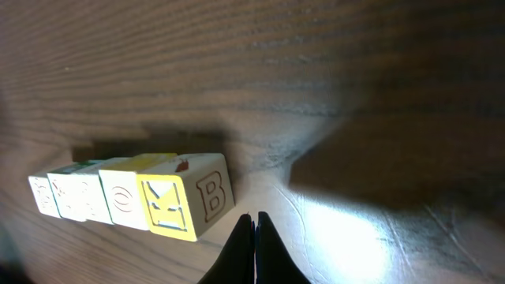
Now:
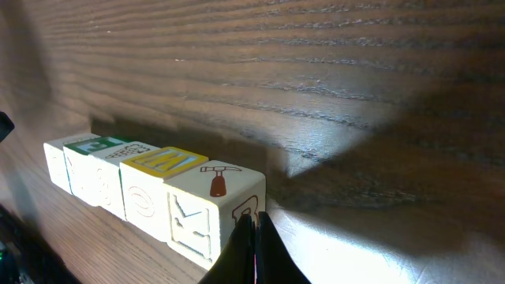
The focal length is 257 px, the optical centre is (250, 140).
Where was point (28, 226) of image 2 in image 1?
[13, 270]
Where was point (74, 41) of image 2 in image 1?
[38, 81]
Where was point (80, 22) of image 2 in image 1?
[41, 64]
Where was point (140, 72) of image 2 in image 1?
[97, 97]
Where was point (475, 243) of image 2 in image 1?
[342, 174]
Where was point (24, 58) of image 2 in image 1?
out of view
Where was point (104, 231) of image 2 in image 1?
[87, 251]
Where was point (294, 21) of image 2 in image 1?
[199, 39]
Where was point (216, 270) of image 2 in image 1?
on the gripper
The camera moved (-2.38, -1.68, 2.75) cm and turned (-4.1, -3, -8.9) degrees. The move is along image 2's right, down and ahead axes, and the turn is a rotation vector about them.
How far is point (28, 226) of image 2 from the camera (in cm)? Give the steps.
Same point in image 1: (13, 270)
Lens distortion: small
Without the rotation = (13, 270) rotated by (4.1, 3, 8.9) degrees = (28, 209)
Disparity in y = 209 − 226 = -17 px
Pixels from centre = 209 − 140 = 69 px
Depth = (focal length × move down − pixels from centre × move ahead) / disparity = (257 × (-1.68) − 69 × 2.75) / (-17) = (-431.76 − 189.75) / (-17) = -621.51 / (-17) = 36.6 cm
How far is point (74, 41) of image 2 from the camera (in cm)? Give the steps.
Same point in image 1: (38, 81)
Lens distortion: small
Without the rotation = (38, 81) rotated by (4.1, 3, 8.9) degrees = (68, 33)
Disparity in y = 33 − 41 = -8 px, too small to triangulate
Depth by eye ≈ 17.1 cm
